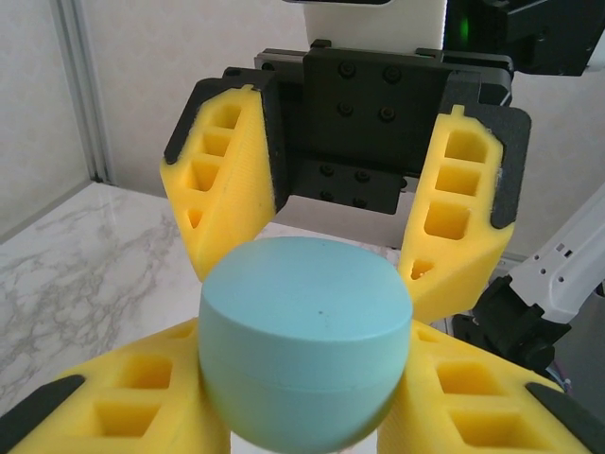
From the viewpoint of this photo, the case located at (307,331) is 5.2 cm away.
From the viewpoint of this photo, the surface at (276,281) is 6.7 cm away.
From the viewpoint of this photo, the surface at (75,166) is 75.6 cm away.
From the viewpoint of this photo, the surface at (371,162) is 15.6 cm away.
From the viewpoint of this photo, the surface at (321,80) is 13.8 cm away.
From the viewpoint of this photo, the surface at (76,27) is 64.5 cm away.
